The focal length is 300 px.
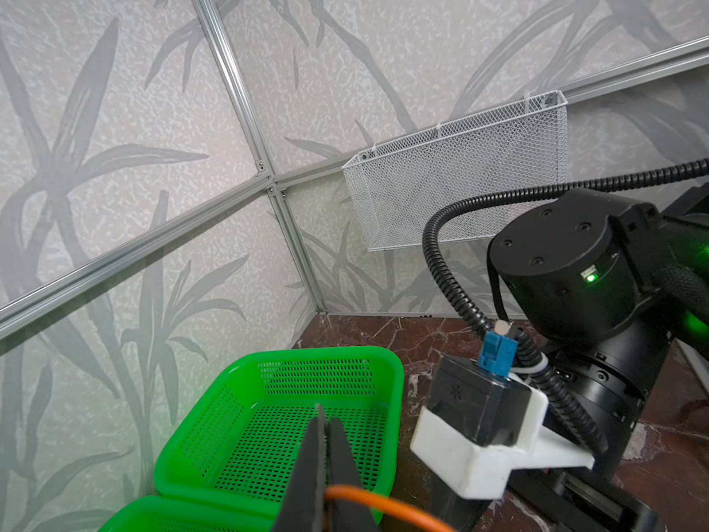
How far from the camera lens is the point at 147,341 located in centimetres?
49.4

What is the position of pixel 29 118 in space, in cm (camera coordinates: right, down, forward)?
(-45.0, -19.1, 37.0)

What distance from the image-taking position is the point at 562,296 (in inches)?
6.70

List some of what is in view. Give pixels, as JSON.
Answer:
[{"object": "orange cable", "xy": [381, 504]}]

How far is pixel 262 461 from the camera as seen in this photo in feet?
1.65

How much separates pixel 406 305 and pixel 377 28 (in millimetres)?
581

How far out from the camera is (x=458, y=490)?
0.404 ft

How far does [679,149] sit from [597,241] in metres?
0.51

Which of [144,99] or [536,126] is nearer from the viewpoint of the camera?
[536,126]

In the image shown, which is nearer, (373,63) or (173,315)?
(173,315)

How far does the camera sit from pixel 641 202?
0.542 ft

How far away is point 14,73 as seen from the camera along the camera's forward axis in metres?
0.36

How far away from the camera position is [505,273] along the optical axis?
0.597 feet

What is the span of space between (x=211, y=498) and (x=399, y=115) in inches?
26.15

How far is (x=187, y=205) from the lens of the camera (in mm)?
574

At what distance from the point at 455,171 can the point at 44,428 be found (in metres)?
0.72

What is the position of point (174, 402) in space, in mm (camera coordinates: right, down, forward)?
(-338, 239, 528)

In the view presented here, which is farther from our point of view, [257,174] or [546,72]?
[257,174]
